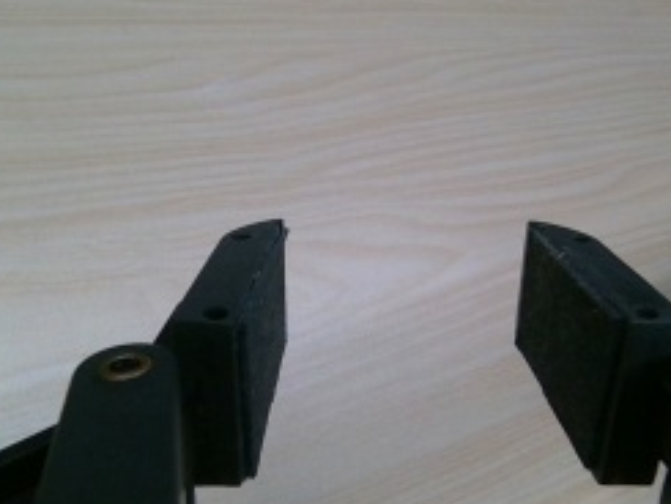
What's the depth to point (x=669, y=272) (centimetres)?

28.8cm

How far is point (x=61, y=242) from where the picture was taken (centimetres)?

21.8cm

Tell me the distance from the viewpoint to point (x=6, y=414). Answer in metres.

0.179m

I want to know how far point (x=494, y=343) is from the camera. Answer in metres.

0.236m

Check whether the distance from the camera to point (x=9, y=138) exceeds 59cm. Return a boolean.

false

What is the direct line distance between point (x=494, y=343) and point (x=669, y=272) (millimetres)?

118mm

